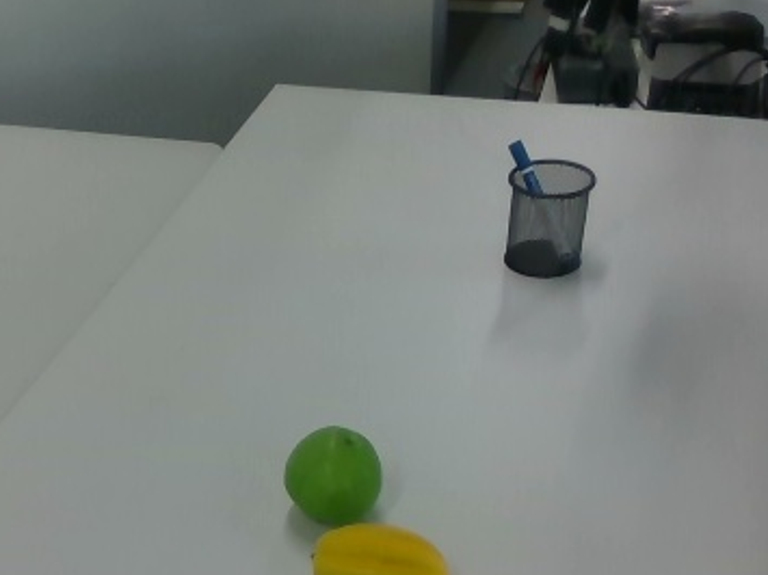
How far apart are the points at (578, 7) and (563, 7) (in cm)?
2.1
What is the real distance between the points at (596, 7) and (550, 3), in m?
0.121
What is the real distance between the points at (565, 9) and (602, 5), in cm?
12.1
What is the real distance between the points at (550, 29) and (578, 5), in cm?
3.2
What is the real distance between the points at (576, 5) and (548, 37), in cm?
3.7
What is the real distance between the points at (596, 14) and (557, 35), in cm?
10.0
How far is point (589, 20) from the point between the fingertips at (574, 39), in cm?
4.4
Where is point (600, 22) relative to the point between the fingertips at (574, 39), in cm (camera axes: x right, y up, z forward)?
3.1, 2.3, 2.1
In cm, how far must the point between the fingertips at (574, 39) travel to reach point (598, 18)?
4.4
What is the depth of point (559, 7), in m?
1.150
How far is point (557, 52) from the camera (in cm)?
119.0
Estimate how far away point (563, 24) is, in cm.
117.3
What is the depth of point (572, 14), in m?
1.150
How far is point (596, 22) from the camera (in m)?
1.256
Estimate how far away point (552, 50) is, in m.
1.191
